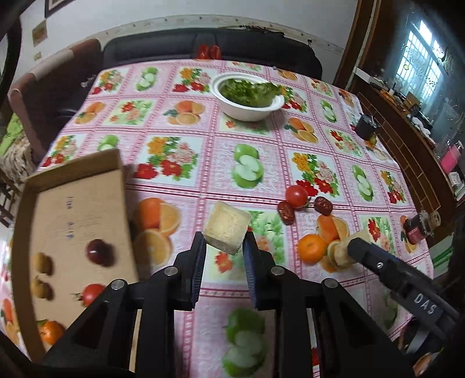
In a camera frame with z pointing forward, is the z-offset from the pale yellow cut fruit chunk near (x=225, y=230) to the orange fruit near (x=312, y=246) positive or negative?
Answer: positive
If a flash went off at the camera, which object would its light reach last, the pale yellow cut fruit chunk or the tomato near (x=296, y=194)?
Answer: the tomato
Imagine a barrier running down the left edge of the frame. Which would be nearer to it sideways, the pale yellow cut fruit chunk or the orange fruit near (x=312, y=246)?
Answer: the pale yellow cut fruit chunk
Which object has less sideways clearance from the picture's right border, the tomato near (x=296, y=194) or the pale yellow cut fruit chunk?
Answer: the tomato
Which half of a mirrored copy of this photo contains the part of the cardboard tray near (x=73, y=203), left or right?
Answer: right
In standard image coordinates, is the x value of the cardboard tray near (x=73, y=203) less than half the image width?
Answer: yes
